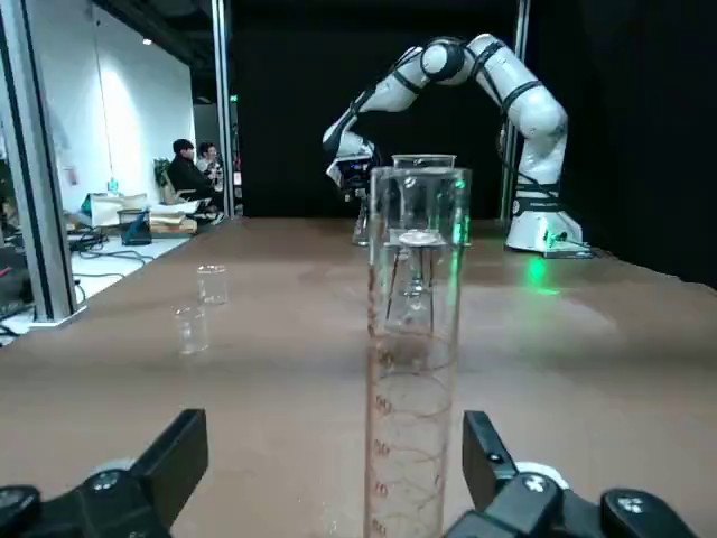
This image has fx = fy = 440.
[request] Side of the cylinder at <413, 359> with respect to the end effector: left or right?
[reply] Right for the cylinder at <413, 359>.
